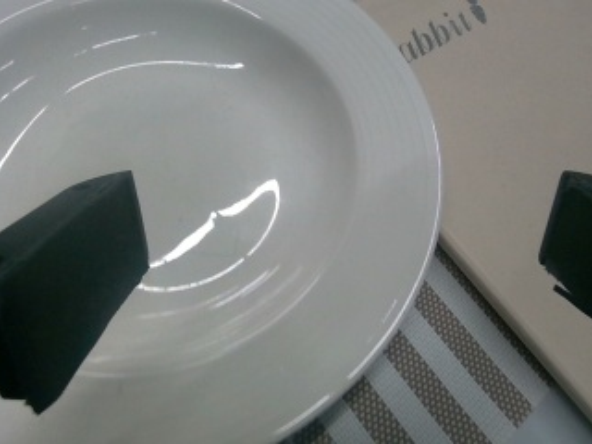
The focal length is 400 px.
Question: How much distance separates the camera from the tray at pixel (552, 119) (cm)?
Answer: 20.5 cm.

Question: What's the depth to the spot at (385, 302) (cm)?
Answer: 12.6 cm.

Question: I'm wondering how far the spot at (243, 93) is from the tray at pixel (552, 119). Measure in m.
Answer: 0.161 m.

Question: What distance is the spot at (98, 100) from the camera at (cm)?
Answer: 17.8 cm.

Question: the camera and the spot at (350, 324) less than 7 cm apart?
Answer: No.

